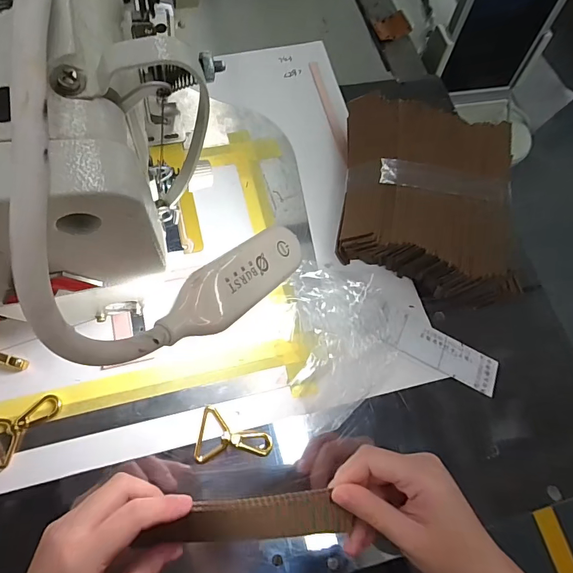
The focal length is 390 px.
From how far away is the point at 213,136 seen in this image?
399 millimetres

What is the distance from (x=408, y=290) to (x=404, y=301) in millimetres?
14

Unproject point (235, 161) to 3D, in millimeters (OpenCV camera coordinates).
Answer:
(-56, -134, 398)

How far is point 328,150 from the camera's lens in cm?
42.7

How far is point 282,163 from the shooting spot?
1.349 feet

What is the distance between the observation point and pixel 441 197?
35.8cm

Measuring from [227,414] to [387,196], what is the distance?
23.5 centimetres

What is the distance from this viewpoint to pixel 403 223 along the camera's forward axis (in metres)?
0.340

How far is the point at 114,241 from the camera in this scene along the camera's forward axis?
0.128 m

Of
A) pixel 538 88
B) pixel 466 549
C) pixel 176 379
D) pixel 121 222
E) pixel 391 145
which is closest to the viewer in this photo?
pixel 121 222

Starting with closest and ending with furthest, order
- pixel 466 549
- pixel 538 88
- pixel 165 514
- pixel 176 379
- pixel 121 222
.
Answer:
pixel 121 222 → pixel 165 514 → pixel 466 549 → pixel 176 379 → pixel 538 88

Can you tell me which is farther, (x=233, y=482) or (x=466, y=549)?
(x=233, y=482)

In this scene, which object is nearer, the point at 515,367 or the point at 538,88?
the point at 515,367

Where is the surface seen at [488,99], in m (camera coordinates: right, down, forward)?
(0.301, -0.287, 0.615)

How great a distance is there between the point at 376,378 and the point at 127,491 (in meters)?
0.221

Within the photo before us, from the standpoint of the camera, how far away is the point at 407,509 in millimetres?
297

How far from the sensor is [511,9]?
1.736 feet

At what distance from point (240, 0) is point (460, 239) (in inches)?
16.09

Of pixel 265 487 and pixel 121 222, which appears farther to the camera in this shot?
pixel 265 487

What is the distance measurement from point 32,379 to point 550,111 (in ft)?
2.520

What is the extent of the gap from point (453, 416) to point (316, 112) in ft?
1.107

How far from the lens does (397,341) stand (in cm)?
38.5

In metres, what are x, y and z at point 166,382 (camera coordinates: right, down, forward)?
(-0.105, 0.081, 0.333)
